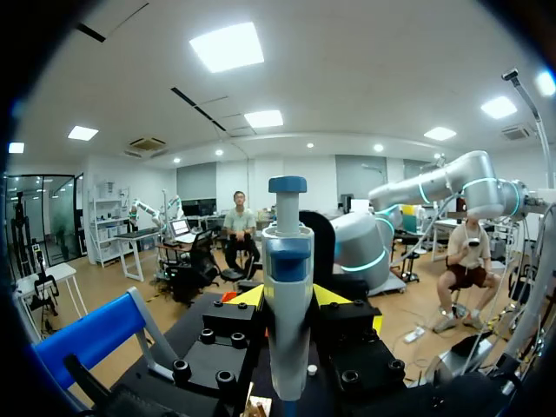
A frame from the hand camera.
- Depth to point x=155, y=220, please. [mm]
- Close to 2243mm.
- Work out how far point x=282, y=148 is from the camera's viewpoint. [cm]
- Looks like 463.0cm.
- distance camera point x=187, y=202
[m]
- 5.631m.
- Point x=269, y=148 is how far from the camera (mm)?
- Looks like 4526mm.
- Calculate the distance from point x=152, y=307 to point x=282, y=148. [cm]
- That's roughly 446.6cm.
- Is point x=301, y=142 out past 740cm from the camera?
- No
